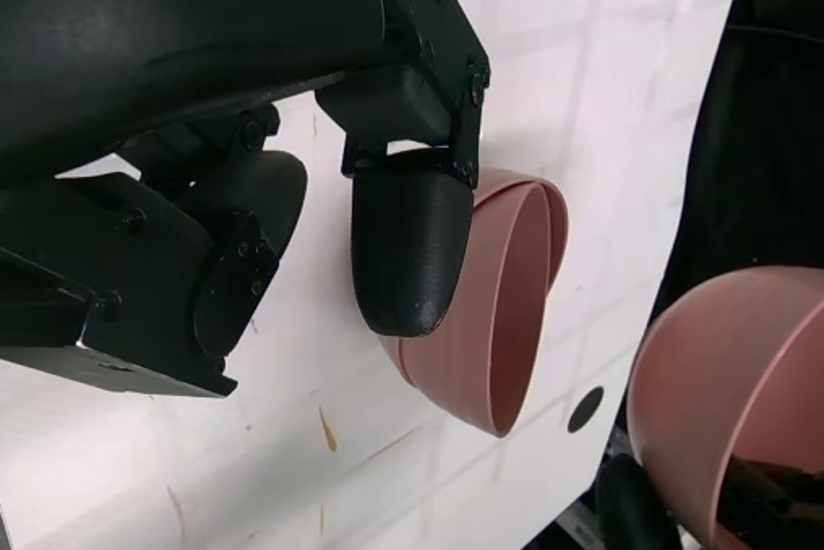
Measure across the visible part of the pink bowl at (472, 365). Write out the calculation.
Actual size ≈ 12.2 cm
Edges: (436, 403), (559, 193)
Size in the image = √((559 - 436)² + (403 - 193)²) = 243 px
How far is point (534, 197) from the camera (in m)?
0.318
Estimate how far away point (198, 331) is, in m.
0.101
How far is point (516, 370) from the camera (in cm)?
35.5
